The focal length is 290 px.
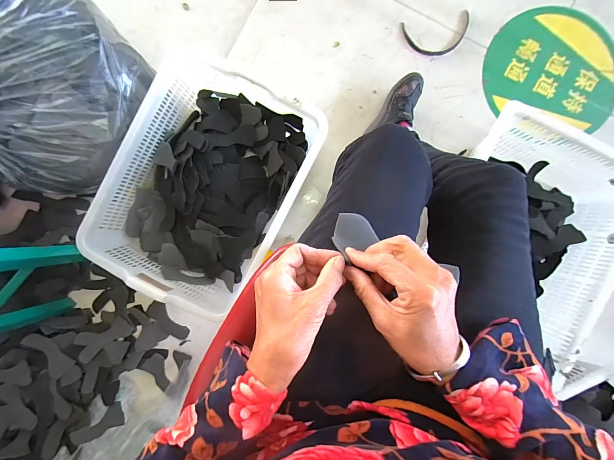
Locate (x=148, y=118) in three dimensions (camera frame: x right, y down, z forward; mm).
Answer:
(-370, -260, 676)

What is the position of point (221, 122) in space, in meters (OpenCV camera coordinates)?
(-0.229, -0.286, 0.780)

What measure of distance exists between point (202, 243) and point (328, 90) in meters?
0.54

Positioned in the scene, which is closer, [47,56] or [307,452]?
[307,452]

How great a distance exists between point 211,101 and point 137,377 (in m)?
0.80

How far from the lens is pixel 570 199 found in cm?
80.1

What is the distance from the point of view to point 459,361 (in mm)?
252

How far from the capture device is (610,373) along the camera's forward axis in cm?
66.8

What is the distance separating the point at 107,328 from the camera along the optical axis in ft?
2.60

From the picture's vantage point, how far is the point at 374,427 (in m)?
0.24

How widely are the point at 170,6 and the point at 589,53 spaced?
1.15 metres

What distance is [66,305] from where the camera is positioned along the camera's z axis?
786 millimetres

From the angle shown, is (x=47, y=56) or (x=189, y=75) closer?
(x=47, y=56)

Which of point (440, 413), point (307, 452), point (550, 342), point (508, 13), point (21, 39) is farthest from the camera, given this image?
point (508, 13)

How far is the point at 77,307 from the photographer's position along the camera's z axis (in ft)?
2.62

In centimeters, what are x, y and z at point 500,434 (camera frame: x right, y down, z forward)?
(15.5, 16.5, 23.9)

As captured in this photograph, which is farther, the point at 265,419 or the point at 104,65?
the point at 104,65

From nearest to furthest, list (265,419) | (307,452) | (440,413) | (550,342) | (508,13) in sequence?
(307,452), (265,419), (440,413), (550,342), (508,13)

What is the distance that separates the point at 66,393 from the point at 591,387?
4.191 ft

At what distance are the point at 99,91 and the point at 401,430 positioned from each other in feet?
2.68

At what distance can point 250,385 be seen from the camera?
232 millimetres

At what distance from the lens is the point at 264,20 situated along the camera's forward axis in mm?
819

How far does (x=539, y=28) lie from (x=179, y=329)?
4.284ft
